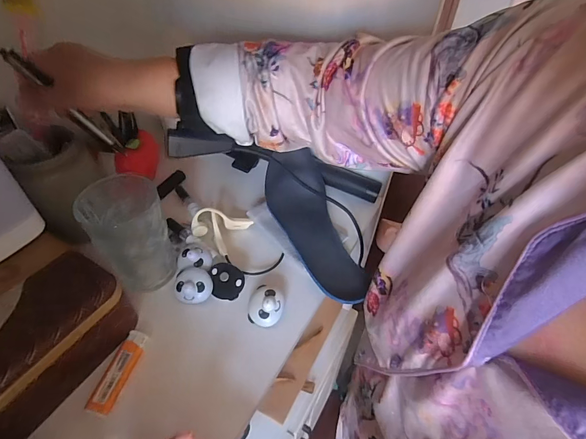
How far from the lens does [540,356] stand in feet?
0.643

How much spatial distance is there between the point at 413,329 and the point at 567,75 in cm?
20.0

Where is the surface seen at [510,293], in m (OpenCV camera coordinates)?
(0.126, 0.043, 0.200)

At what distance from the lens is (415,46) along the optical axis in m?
0.273

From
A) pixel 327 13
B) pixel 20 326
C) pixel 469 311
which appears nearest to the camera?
pixel 469 311

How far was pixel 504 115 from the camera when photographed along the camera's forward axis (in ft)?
0.727

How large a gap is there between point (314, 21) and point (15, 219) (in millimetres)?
388

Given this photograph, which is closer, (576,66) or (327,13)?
(576,66)

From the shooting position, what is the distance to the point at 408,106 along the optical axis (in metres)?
0.273

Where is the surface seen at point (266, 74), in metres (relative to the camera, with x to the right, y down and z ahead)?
(-0.025, -0.138, 0.326)

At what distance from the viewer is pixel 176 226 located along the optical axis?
472 mm

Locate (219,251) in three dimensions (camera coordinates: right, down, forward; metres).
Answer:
(-0.093, 0.041, 0.440)

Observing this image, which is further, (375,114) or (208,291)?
(208,291)

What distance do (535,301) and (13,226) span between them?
17.44 inches

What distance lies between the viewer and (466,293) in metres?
0.238

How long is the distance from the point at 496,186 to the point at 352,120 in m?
0.138

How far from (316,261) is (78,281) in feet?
0.841

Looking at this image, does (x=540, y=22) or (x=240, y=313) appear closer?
(x=540, y=22)

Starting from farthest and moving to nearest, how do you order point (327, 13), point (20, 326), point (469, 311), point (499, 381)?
point (327, 13) > point (20, 326) > point (469, 311) > point (499, 381)

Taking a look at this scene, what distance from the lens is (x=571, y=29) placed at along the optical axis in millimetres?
190

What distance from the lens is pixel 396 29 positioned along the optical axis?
421 millimetres

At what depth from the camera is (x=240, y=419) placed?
0.327 metres

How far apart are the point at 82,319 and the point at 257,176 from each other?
0.329 m
